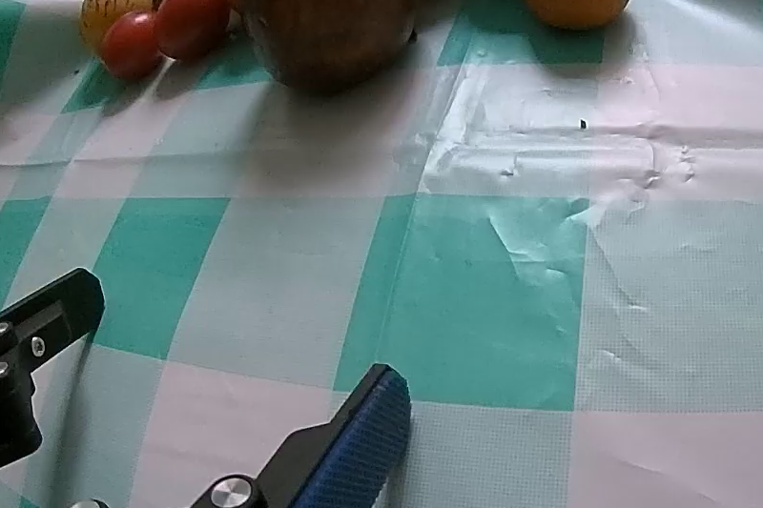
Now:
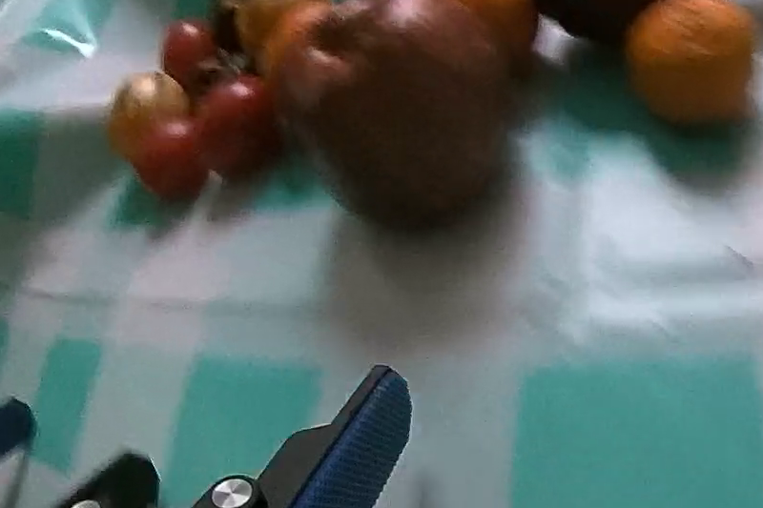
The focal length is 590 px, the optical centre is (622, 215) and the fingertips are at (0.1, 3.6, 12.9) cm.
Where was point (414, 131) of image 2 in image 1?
[333, 5]
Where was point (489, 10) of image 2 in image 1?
out of view
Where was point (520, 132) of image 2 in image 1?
[428, 30]
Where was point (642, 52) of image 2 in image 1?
out of view
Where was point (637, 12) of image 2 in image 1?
out of view
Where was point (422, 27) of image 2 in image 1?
out of view
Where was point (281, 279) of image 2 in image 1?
[207, 136]
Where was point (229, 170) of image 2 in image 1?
[180, 55]
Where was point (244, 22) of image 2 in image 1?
out of view
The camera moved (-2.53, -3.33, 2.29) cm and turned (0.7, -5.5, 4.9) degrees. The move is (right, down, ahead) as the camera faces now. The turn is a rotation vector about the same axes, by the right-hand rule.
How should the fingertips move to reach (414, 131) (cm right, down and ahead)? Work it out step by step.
In image 1: (333, 5)
Lens distortion: too large to triangulate
Estimated depth ≈ 13.9 cm
Right of the camera ≈ -5.1 cm
Down from the camera ≈ -2.1 cm
From the fingertips = (right, down, depth) - fingertips = (-5.1, -2.1, 13.9) - (0.1, 3.6, 12.9) = (-5.2, -5.7, 1.0) cm
Is that point where the fingertips would close? no
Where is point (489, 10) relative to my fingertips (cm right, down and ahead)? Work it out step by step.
In image 1: out of view, so can't triangulate
Estimated depth ≈ 17.8 cm
Right of the camera ≈ -4.3 cm
Down from the camera ≈ -6.6 cm
From the fingertips = (right, down, depth) - fingertips = (-4.3, -6.6, 17.8) - (0.1, 3.6, 12.9) = (-4.4, -10.2, 4.9) cm
Is that point where the fingertips would close? no
